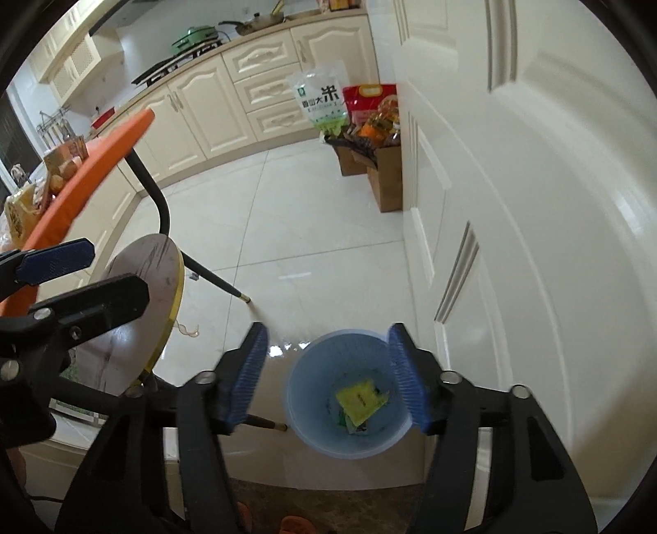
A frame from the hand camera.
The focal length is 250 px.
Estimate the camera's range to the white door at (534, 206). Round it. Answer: ~11 centimetres
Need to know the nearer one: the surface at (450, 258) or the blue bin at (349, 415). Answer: the surface at (450, 258)
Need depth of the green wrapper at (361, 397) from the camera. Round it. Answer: ~56 centimetres
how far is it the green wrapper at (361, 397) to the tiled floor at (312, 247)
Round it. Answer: ~58 centimetres
